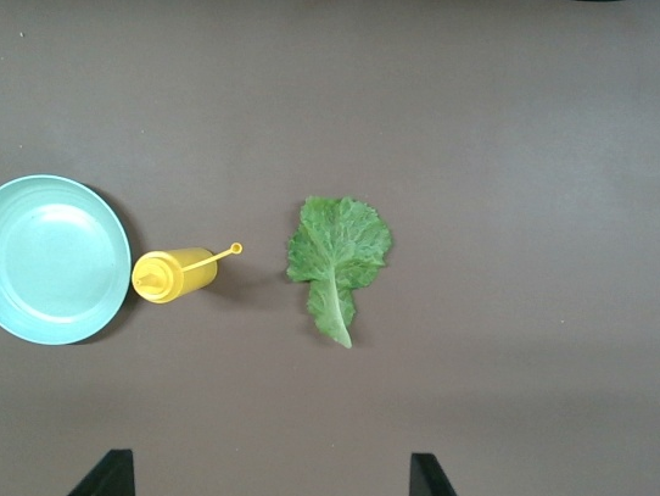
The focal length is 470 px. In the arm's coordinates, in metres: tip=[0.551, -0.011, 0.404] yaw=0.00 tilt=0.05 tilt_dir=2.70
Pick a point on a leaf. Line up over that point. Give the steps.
Leaf: pixel (341, 241)
Where the gripper would land: (309, 311)
Error right in the picture ≈ 0.037 m
Error up in the picture ≈ 0.080 m
Picture right, in the arm's axes = (cos(yaw), sin(yaw)) = (cos(0.00), sin(0.00)) = (1.000, 0.000)
Picture up, in the arm's axes = (-sin(yaw), cos(yaw)) = (0.000, 1.000)
Move = error right * picture right + error up * picture up = 0.037 * (1.000, 0.000) + 0.080 * (0.000, 1.000) = (0.037, 0.080) m
Goal = tip + move = (0.551, -0.011) + (0.037, 0.080) = (0.588, 0.069) m
Distance to move = sqrt(0.037^2 + 0.080^2) = 0.088 m
Lined up before the move (within 0.02 m)? 0.088 >= 0.02, so no
